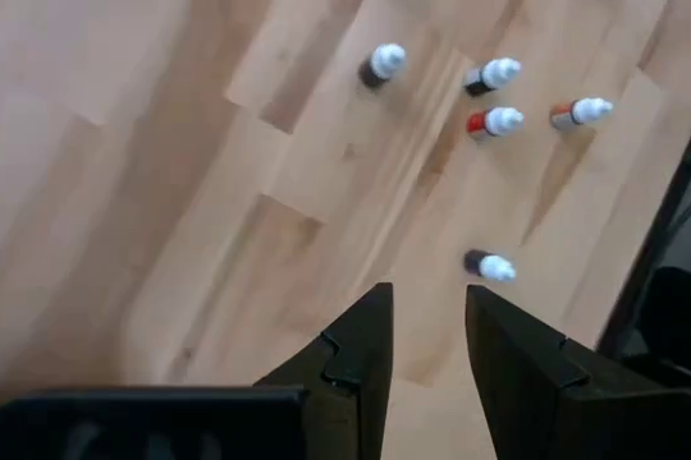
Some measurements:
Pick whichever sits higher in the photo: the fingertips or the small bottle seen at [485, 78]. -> the small bottle seen at [485, 78]
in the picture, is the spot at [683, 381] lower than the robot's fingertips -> yes
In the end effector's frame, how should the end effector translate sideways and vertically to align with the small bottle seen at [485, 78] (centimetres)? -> 4.7 cm to the right and 5.9 cm up
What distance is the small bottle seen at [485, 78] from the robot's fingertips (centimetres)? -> 21.1 cm
